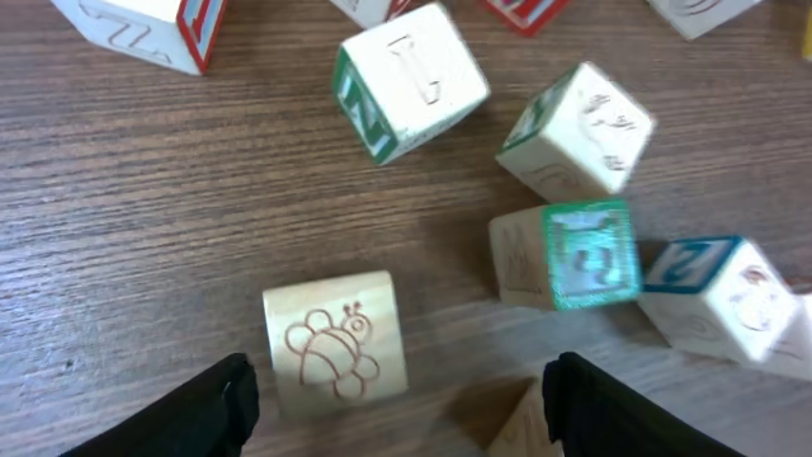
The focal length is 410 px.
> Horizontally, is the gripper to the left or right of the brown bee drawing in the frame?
Right
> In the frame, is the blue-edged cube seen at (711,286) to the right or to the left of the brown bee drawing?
Right
